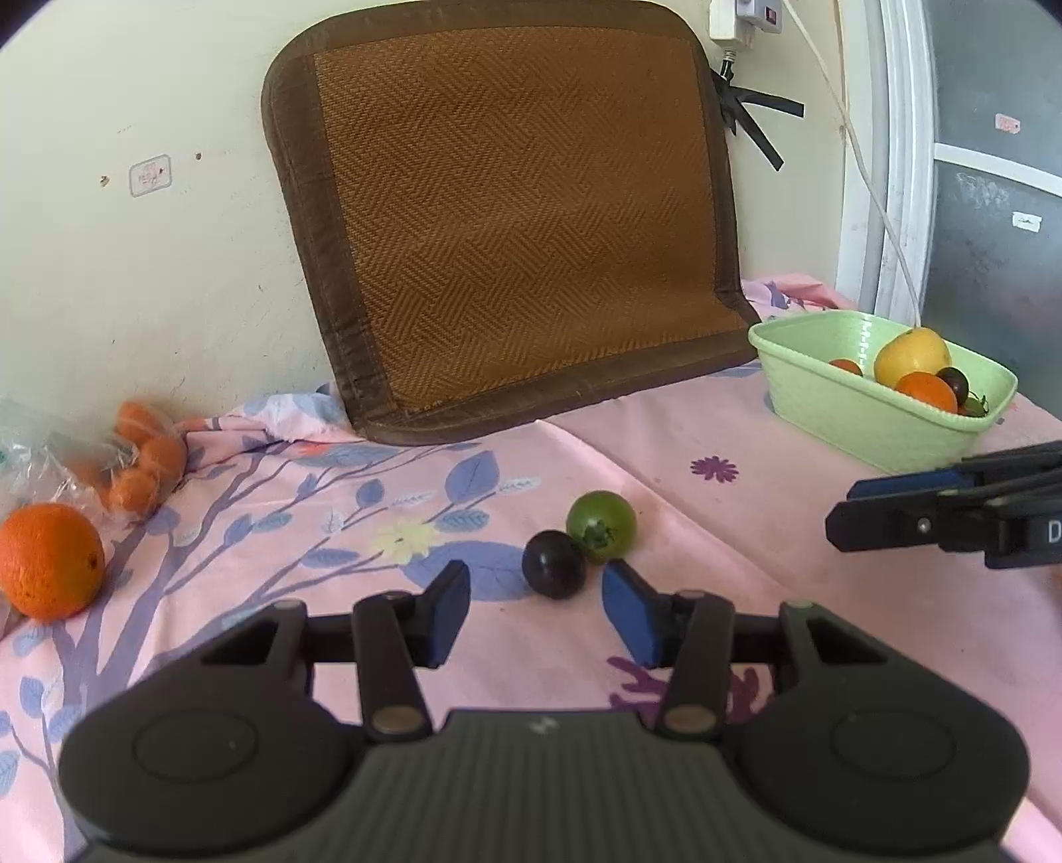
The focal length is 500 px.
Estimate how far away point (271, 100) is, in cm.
22.5
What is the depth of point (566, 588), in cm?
17.6
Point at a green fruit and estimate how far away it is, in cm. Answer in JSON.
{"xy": [603, 522], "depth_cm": 18.5}
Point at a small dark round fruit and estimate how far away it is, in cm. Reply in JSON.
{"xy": [555, 567], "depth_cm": 17.5}
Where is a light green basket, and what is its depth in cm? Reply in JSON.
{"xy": [897, 433], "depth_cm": 21.4}
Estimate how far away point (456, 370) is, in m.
0.366
